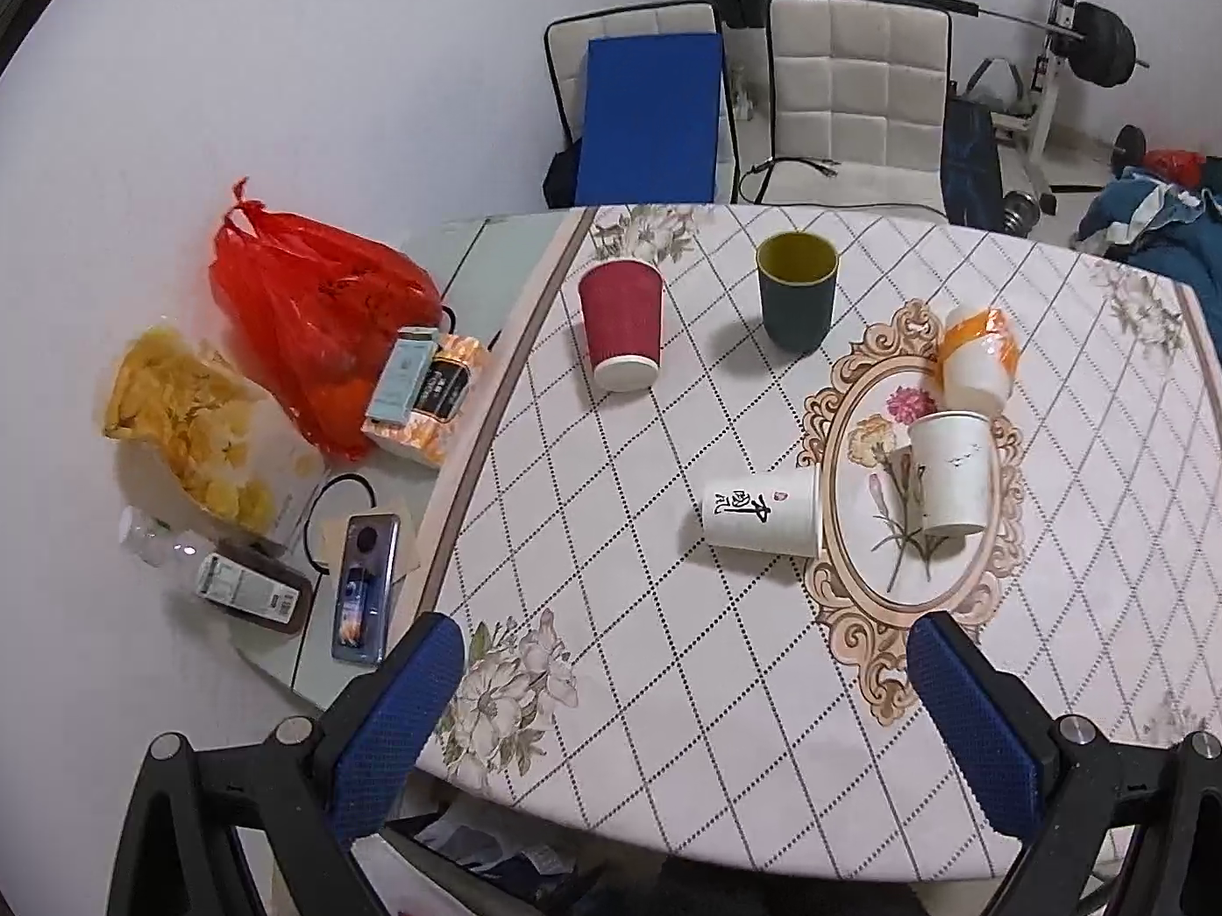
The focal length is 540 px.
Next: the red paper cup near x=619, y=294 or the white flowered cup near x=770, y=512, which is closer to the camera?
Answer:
white flowered cup
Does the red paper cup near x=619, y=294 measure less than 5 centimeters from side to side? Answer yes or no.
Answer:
No
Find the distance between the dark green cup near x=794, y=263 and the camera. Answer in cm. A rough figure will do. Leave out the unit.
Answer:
46
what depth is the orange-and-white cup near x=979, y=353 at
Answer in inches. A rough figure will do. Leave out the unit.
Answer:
16
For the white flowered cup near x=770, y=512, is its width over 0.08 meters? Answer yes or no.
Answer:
No
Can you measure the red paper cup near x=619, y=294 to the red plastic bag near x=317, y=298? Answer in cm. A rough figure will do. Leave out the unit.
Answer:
33
